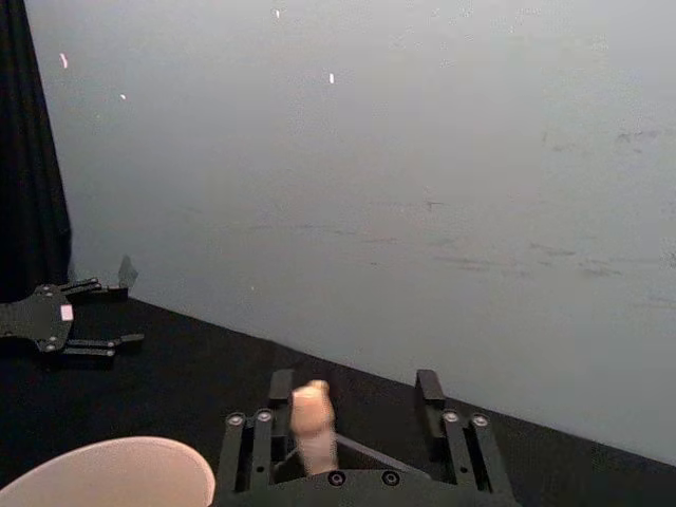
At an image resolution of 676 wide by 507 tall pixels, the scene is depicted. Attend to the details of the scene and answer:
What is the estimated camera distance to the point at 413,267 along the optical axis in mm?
478

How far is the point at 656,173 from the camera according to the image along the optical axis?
34.1cm

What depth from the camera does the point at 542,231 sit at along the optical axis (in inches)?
15.63

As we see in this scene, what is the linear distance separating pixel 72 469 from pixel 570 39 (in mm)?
506

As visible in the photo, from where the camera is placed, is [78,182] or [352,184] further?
[78,182]

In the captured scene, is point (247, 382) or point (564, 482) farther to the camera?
point (247, 382)

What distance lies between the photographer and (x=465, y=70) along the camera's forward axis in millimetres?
407

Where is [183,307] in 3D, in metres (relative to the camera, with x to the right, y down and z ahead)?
(-0.267, 0.095, 0.728)

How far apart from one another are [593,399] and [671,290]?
0.126m

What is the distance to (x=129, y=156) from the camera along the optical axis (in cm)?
73.2

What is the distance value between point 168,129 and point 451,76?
17.99 inches

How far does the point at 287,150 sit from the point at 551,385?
1.339ft

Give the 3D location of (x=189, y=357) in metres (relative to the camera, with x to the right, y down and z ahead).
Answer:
(-0.199, 0.142, 0.566)

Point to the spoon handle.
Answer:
[310,415]

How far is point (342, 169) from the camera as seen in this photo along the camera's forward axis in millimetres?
504

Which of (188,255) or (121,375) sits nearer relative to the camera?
(121,375)

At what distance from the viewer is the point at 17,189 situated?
2.712 ft

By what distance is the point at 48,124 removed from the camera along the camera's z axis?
2.775ft
